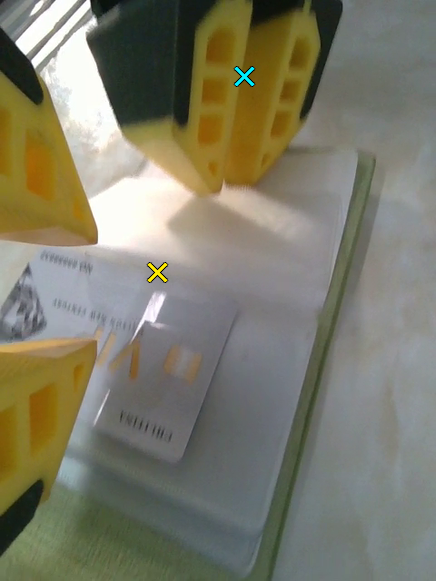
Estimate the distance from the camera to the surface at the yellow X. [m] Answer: 0.133
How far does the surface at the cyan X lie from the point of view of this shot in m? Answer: 0.131
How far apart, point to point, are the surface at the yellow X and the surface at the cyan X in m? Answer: 0.080
